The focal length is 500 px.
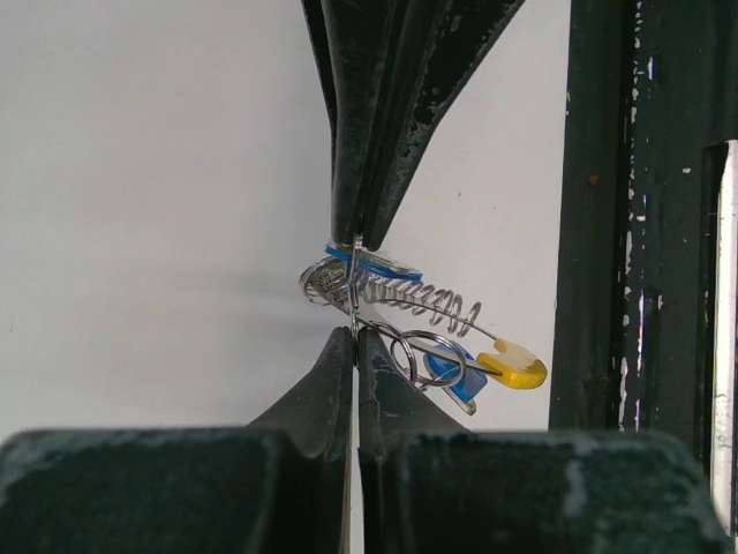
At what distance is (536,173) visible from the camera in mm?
340

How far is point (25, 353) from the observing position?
1.629 feet

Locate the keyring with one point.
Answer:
(414, 302)

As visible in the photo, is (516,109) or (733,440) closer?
(733,440)

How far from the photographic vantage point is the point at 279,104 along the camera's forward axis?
1.382ft

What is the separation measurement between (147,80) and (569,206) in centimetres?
40.5

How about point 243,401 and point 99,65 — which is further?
point 99,65

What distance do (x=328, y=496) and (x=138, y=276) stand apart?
45.7 centimetres

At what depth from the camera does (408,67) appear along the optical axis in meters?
0.090

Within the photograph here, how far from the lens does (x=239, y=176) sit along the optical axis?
1.405ft

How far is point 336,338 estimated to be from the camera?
5.23 inches

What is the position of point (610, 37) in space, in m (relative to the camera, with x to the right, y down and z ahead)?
(0.164, -0.163, 0.339)

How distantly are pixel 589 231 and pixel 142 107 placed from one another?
416 mm

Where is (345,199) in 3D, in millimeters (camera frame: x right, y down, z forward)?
(-5, -18, 112)

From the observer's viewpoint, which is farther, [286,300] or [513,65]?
[286,300]

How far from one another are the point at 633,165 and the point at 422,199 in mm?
139

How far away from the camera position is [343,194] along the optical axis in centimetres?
11.2

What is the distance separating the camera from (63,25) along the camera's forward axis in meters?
0.532
